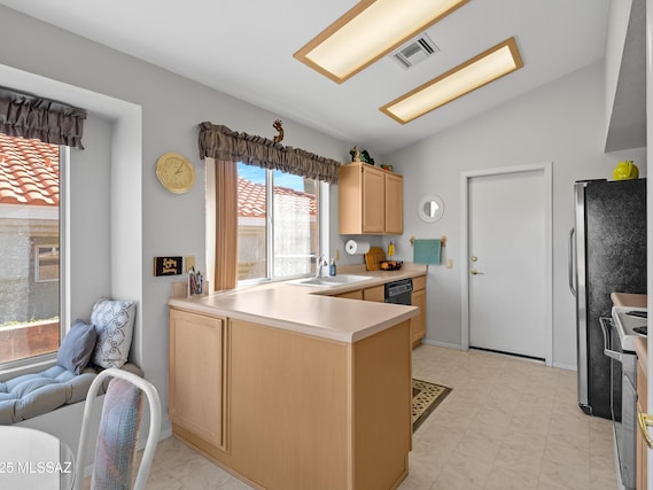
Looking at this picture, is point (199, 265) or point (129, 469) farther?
point (199, 265)

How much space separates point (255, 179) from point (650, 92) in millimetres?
2732

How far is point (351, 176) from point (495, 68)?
1.66 metres

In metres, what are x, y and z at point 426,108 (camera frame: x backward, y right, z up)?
(-3.53, 1.03, 1.40)

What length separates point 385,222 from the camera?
404 cm

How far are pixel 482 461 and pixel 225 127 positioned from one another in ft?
9.05

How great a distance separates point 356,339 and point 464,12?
7.32 ft

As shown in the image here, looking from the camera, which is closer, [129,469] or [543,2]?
[129,469]

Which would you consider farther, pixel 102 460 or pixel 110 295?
pixel 110 295

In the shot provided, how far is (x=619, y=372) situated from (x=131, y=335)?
10.1ft

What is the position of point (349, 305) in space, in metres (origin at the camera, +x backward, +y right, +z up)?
(-2.00, 0.14, -0.35)

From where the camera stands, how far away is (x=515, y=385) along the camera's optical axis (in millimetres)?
2989

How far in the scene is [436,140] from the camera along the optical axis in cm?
408

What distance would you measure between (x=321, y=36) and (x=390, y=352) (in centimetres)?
198

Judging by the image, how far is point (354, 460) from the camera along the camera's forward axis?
1.45 meters

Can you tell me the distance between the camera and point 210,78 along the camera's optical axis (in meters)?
2.50

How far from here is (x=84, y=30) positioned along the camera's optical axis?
1950 mm

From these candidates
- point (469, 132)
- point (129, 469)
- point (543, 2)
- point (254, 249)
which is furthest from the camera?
point (469, 132)

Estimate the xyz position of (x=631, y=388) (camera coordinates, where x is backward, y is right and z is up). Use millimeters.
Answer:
(-1469, 1334, -626)

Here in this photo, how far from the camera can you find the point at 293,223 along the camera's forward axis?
138 inches

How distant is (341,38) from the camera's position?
2.38 meters

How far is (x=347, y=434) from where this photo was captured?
4.79 ft

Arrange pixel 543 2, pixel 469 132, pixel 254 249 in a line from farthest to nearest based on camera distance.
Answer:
pixel 469 132 → pixel 254 249 → pixel 543 2
